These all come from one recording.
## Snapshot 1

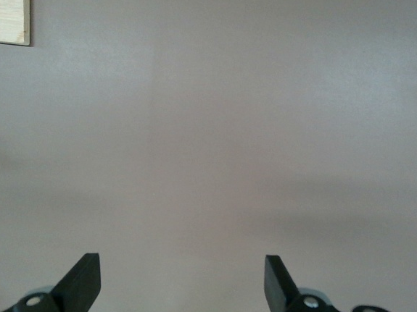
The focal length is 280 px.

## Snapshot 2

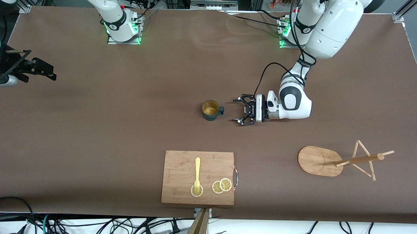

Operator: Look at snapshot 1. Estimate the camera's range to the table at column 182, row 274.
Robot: That's 0.605 m.
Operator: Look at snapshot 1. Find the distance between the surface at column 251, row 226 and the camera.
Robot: Estimated at 0.583 m.
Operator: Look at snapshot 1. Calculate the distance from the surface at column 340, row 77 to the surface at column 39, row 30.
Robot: My estimate is 0.569 m.
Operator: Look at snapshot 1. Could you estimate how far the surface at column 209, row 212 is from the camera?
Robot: Estimated at 0.578 m.
